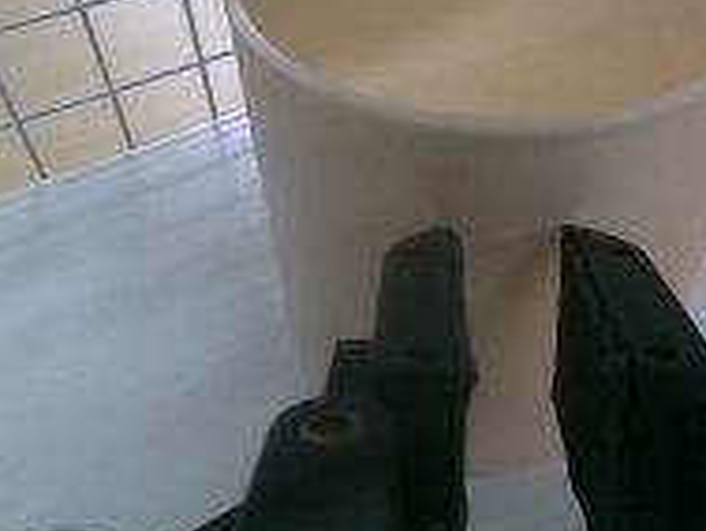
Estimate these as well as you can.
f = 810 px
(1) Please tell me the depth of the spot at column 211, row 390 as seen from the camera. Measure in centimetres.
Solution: 18.0 centimetres
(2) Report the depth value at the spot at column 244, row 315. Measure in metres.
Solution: 0.192 metres
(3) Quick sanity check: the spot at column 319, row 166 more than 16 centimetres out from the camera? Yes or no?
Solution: no
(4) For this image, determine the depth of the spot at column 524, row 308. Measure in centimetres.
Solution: 11.7 centimetres
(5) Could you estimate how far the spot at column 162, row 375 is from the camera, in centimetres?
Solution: 18.4 centimetres
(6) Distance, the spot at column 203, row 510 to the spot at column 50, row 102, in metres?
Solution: 0.165 metres
